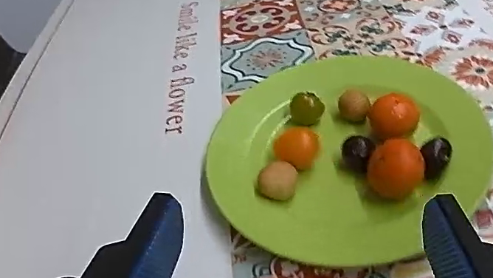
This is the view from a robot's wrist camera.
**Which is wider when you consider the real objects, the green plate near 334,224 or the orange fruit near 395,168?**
green plate

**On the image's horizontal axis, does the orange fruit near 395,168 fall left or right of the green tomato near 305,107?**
right

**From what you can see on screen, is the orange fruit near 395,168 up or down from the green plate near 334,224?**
up

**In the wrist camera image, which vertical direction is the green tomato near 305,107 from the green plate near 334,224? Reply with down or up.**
up

